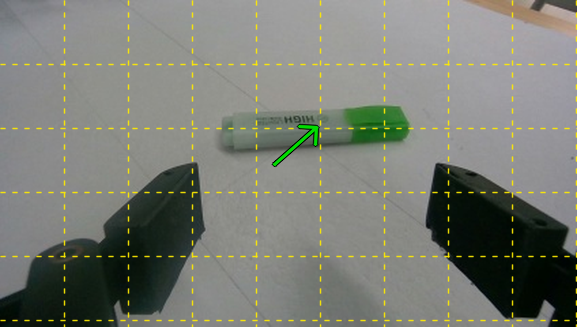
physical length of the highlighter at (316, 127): 12.1 cm.
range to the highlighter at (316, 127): 18.8 cm.
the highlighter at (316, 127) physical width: 2.3 cm.
